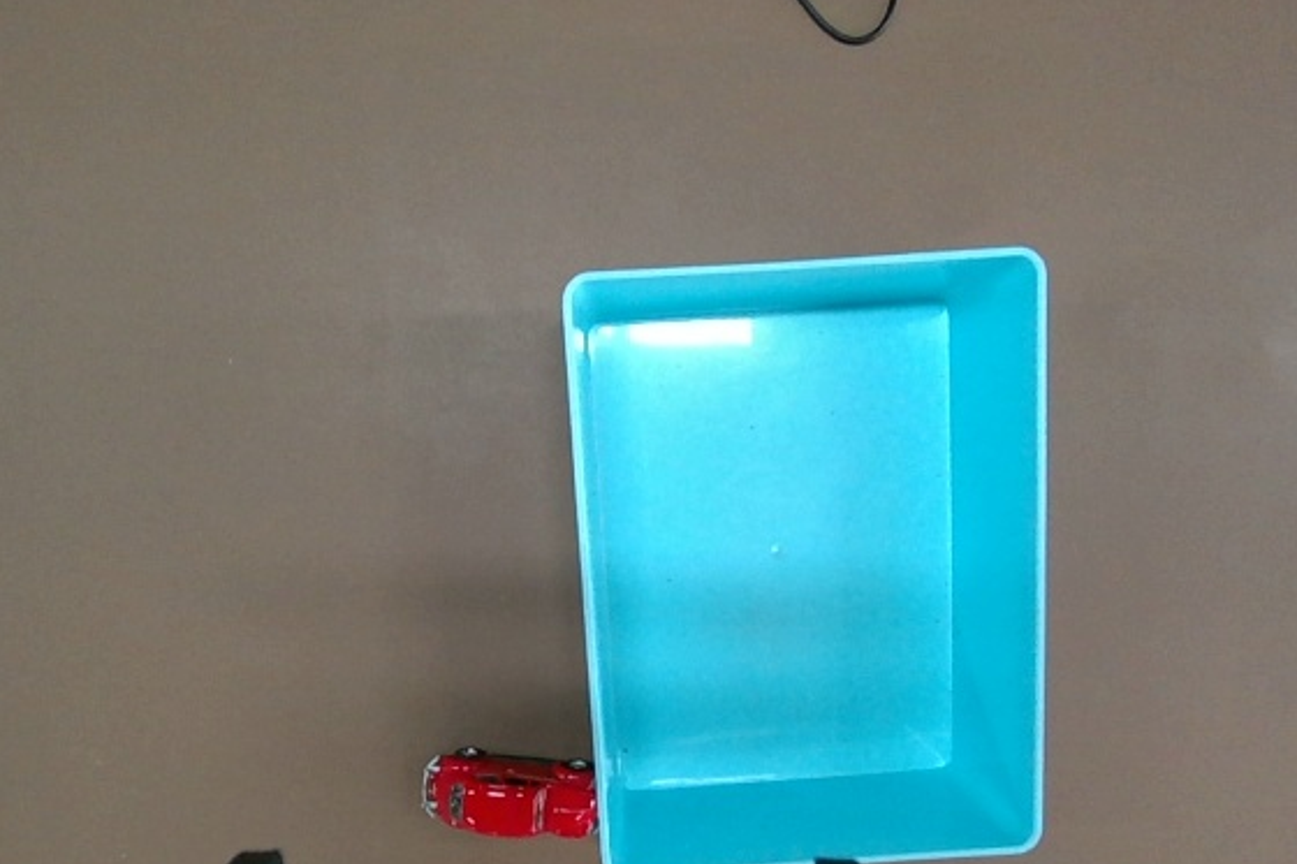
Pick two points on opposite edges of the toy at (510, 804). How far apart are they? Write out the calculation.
Real span ~ 4.9 cm
Edge pixels: (510, 756), (510, 837)
Span in pixels = 837 - 756 = 81 px
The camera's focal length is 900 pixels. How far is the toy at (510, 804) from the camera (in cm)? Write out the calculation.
Depth = focal length * real span / span in pixels = 900 * 4.9 / 81 = 54.4 cm
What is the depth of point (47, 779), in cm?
57.1
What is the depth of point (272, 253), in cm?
53.1
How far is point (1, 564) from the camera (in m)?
0.552
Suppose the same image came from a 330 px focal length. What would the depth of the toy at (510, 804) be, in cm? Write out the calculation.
Depth = focal length * real span / span in pixels = 330 * 4.9 / 81 = 20.0 cm
